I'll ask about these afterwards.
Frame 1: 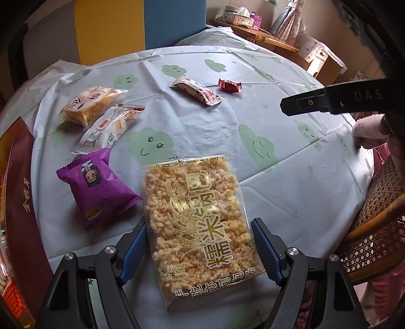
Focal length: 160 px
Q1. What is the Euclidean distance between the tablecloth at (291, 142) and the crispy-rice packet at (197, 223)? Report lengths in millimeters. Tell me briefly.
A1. Close to 179 millimeters.

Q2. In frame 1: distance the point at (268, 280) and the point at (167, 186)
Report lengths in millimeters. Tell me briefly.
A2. Just about 120 millimeters.

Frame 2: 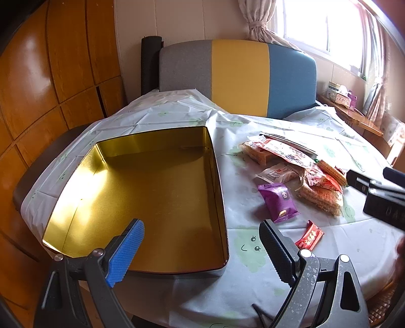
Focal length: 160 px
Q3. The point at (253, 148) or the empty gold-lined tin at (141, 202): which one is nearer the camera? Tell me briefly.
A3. The empty gold-lined tin at (141, 202) is closer.

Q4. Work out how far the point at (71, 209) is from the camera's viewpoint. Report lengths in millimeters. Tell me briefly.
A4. Approximately 213 millimeters.

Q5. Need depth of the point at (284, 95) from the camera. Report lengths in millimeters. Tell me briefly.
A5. Looks like 818 millimeters.

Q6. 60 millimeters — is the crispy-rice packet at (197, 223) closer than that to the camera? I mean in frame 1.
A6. No

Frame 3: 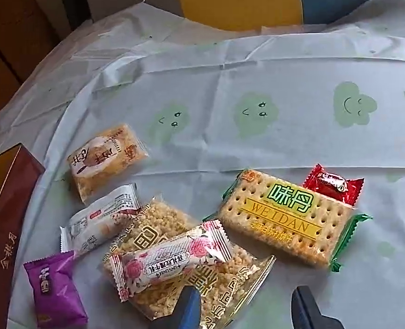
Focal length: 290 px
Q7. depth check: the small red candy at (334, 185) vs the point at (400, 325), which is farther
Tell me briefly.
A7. the small red candy at (334, 185)

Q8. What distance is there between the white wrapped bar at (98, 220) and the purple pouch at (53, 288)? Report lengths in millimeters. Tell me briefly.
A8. About 71 millimeters.

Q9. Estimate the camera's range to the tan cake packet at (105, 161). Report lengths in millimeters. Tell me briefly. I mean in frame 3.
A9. 275 millimeters or so.

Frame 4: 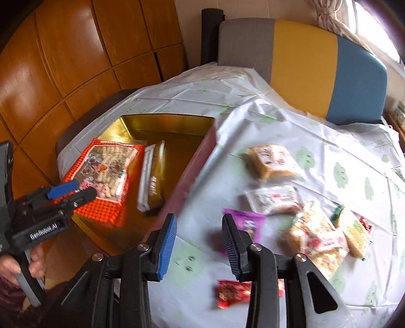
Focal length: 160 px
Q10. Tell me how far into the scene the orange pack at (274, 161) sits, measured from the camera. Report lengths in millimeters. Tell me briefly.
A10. It's 229 millimeters away.

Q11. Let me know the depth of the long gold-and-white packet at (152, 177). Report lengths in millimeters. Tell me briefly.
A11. The camera is 242 millimeters from the long gold-and-white packet at (152, 177).

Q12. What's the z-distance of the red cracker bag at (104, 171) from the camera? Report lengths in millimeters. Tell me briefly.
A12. 269 millimeters.

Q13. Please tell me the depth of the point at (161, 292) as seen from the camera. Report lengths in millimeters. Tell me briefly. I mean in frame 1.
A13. 93 millimeters.

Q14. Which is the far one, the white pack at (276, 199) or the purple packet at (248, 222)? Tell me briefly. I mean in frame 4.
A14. the white pack

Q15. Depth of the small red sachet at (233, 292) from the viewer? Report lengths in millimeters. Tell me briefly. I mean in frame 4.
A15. 137 millimeters or so.

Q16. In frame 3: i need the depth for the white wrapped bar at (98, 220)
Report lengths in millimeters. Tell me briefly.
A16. Estimated at 238 millimeters.

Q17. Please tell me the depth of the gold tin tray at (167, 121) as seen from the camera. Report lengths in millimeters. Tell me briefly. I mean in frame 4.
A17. Around 329 millimeters.

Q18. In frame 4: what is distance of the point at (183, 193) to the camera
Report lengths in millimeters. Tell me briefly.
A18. I'd estimate 215 millimeters.

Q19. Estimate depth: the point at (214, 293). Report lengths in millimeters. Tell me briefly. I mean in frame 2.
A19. Somewhere near 142 millimeters.

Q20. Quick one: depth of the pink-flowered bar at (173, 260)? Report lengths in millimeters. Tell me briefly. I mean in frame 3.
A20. Close to 172 millimeters.

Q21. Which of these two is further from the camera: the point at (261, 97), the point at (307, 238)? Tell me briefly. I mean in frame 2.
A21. Farther: the point at (261, 97)

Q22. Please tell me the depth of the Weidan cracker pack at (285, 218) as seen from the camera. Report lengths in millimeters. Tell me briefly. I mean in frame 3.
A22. Somewhere near 185 millimeters.

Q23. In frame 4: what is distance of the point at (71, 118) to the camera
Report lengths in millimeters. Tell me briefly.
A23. It's about 654 millimeters away.

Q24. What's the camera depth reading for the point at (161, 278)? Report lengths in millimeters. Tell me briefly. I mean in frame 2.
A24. It's roughly 155 millimeters from the lens.

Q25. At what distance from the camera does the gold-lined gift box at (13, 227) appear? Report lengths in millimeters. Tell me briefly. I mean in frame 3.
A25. The depth is 274 millimeters.

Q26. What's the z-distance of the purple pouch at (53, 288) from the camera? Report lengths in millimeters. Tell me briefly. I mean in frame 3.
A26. I'd estimate 194 millimeters.

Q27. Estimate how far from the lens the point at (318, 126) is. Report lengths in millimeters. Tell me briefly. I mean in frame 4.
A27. It's roughly 306 millimeters from the lens.

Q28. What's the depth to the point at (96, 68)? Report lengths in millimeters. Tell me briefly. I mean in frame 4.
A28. 633 millimeters, roughly.

